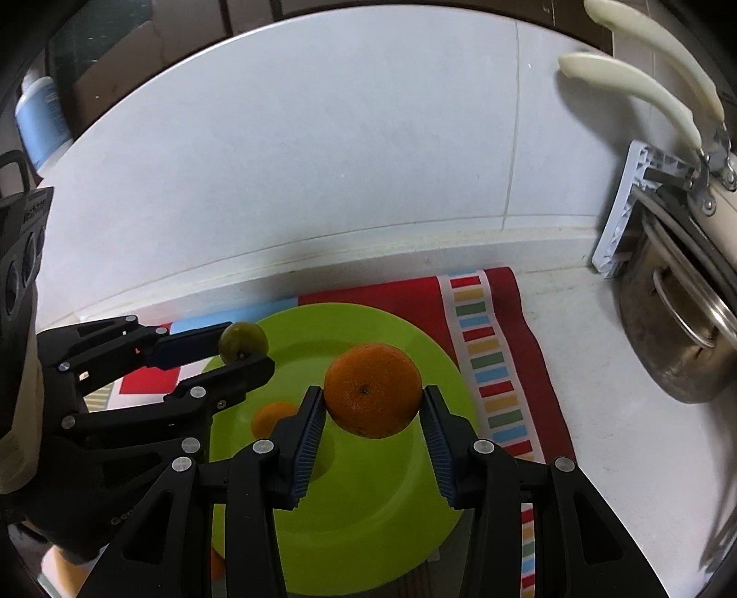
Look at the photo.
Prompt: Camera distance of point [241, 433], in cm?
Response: 18.7 centimeters

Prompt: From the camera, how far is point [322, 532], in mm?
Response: 137 millimeters

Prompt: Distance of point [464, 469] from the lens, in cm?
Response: 6.9 centimeters

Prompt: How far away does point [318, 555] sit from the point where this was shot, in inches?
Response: 4.8 inches

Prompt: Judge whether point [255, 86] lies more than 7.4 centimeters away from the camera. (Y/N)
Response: Y

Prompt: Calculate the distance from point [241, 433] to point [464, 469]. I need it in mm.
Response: 179 millimeters

